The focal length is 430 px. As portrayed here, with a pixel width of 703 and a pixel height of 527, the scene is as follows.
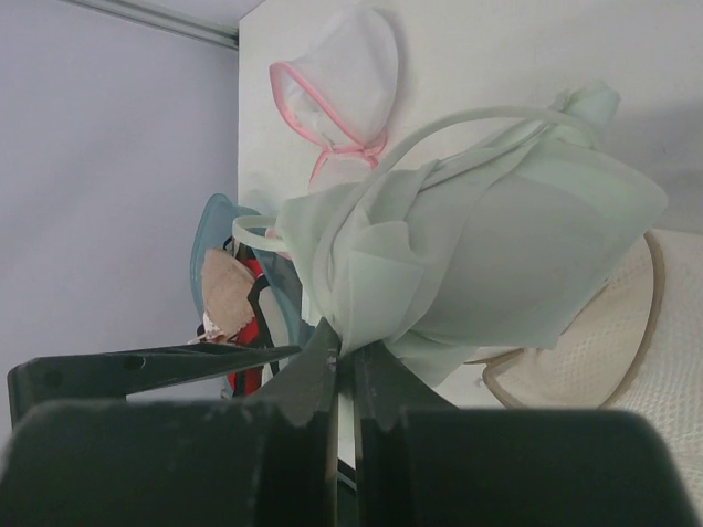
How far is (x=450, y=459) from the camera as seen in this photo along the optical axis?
0.031m

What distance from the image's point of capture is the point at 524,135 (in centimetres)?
13.8

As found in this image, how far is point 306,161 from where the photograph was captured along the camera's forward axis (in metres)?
0.642

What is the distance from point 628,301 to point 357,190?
0.274m

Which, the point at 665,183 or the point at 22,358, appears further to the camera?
the point at 22,358

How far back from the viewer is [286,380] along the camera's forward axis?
0.284 ft

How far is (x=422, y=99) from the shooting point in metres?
0.466

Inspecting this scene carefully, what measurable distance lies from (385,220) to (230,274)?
21.46 inches

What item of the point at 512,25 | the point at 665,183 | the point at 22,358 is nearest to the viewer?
the point at 665,183

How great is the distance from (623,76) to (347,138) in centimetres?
28.2

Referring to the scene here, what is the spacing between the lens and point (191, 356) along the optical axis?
0.217 m

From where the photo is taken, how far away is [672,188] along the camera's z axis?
29.6 centimetres

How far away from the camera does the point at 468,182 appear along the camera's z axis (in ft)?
0.458

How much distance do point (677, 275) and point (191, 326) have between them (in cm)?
81.3

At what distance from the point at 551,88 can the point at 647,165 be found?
101 mm

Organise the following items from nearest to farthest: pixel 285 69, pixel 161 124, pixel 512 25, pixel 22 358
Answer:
pixel 512 25
pixel 285 69
pixel 22 358
pixel 161 124

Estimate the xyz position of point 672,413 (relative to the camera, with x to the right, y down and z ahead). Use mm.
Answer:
(227, 106, 300)

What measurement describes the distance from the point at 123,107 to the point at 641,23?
2.498 feet

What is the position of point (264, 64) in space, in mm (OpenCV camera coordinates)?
(-146, -335, 728)

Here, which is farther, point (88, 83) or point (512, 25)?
point (88, 83)

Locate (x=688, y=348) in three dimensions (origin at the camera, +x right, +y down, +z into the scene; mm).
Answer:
(231, 58, 292)

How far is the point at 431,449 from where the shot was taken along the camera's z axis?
0.032 metres
